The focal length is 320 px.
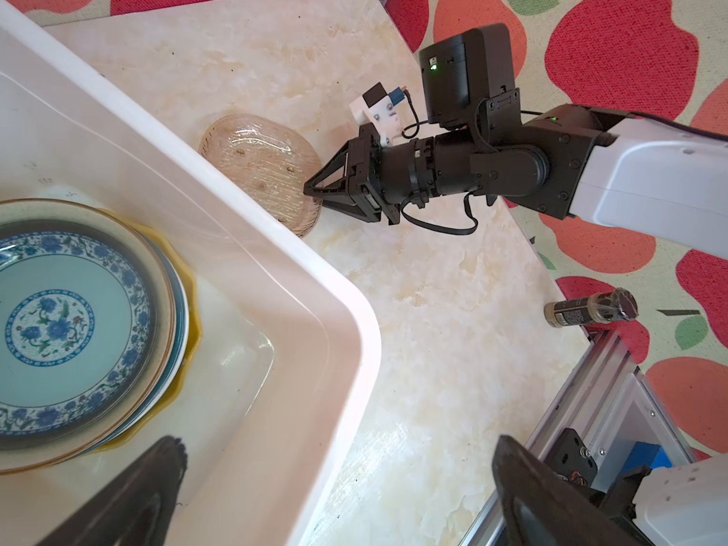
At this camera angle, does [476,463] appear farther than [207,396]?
Yes

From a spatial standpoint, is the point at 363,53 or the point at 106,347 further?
the point at 363,53

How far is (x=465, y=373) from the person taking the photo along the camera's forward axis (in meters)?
0.450

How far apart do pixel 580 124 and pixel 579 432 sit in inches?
17.92

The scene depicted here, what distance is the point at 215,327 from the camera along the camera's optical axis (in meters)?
0.324

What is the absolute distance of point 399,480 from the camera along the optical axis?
1.231 feet

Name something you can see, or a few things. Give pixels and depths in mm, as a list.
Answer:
- small dark jar [591,309]: 486 mm

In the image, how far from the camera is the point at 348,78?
0.484 meters

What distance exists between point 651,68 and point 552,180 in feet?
1.082

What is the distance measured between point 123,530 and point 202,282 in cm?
29.1

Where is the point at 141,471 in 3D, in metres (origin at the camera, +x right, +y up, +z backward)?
(-0.053, -0.044, -0.073)

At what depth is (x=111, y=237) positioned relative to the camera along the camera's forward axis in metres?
0.245

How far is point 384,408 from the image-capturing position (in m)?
0.387

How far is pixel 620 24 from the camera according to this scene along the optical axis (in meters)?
0.423

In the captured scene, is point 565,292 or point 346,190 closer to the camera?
point 346,190

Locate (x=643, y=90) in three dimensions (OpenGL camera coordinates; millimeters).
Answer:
(354, 217, -438)

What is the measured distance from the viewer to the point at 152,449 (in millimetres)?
80

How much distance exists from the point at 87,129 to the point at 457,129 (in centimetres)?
28.7
